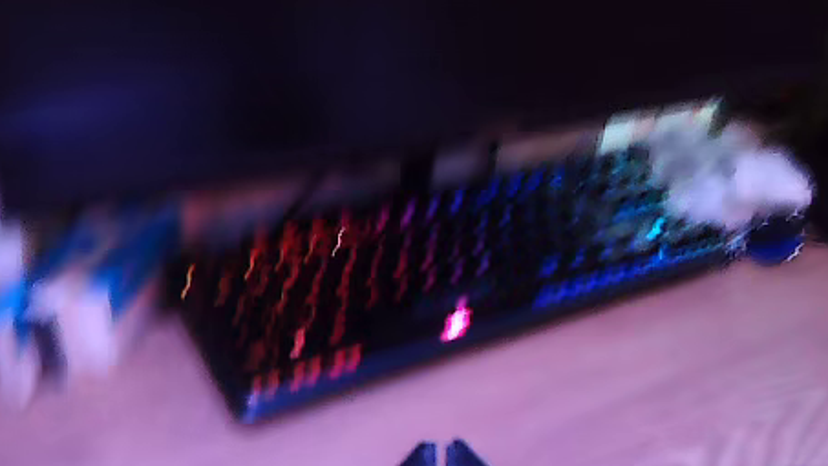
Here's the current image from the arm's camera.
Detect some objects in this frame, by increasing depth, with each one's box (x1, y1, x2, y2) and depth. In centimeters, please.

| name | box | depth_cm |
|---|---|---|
| black backlit keyboard | [170, 148, 731, 420] | 46.7 |
| white fluffy object | [647, 117, 812, 230] | 62.3 |

